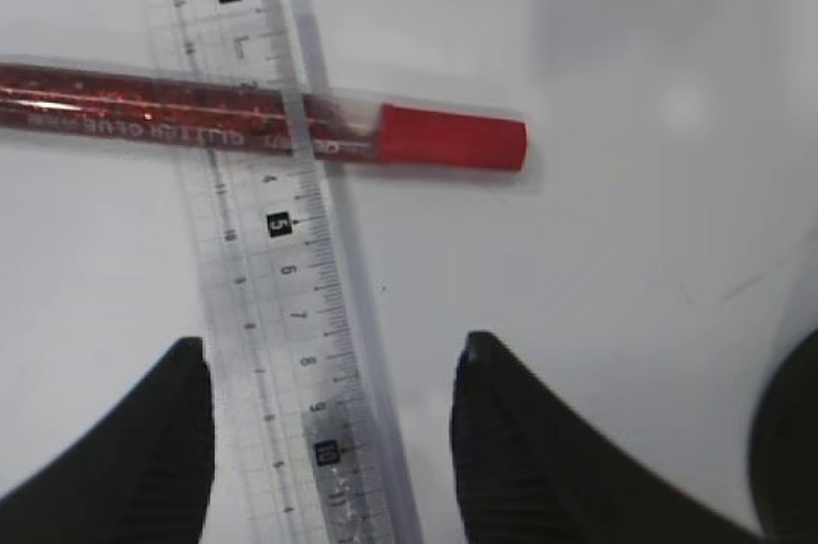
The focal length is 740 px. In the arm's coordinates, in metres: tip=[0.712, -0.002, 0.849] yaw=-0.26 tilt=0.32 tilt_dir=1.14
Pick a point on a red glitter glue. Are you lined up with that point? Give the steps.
Red glitter glue: at (215, 123)
Where the gripper would land: (314, 292)
Error right in the image: about -0.020 m
Error up in the image: about 0.037 m
Image right, in the arm's axes = (cos(yaw), sin(yaw)) = (cos(-0.26), sin(-0.26)) = (0.966, -0.257)
Image up, in the arm's axes = (-sin(yaw), cos(yaw)) = (0.257, 0.966)
Move = error right * image right + error up * image up = -0.020 * (0.966, -0.257) + 0.037 * (0.257, 0.966) = (-0.010, 0.041) m
Goal = tip + move = (0.712, -0.002) + (-0.010, 0.041) = (0.702, 0.039) m
Length of the move = sqrt((-0.010)^2 + 0.041^2) = 0.042 m
Lined up (within 0.02 m)? 0.042 >= 0.02, so no
